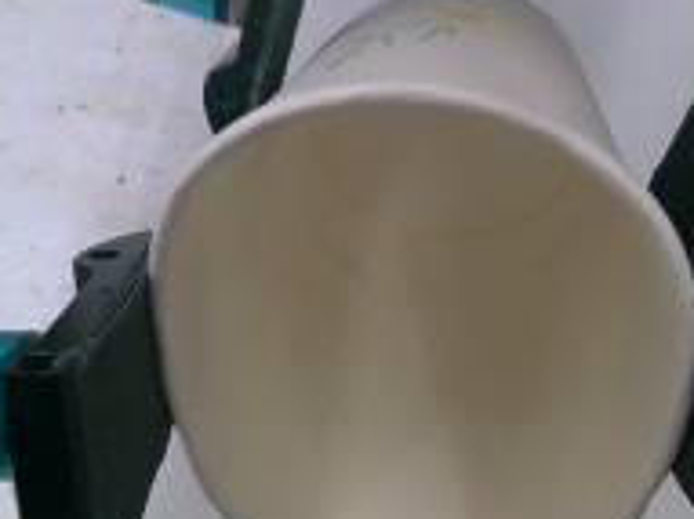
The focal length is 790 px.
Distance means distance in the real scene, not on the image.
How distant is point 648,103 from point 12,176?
0.186 m

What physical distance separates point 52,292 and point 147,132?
54mm

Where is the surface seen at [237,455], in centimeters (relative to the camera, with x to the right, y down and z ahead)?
(-1.4, 2.4, 9.7)

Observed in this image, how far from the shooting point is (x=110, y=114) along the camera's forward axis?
23.5 cm

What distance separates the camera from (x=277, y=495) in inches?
3.88

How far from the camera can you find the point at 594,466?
0.092 m

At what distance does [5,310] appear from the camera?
0.723 feet

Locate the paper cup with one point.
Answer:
(419, 372)

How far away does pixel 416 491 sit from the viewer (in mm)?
102

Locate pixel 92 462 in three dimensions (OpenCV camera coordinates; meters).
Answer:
(-0.025, 0.020, 0.076)

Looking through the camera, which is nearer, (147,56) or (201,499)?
(201,499)

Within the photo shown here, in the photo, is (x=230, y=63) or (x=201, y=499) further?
(x=201, y=499)

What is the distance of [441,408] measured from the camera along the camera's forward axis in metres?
0.110

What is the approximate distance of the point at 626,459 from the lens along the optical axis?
0.290 feet

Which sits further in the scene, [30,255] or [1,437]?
[30,255]

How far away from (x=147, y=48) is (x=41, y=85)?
3.4cm

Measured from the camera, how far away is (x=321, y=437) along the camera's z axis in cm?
10.5
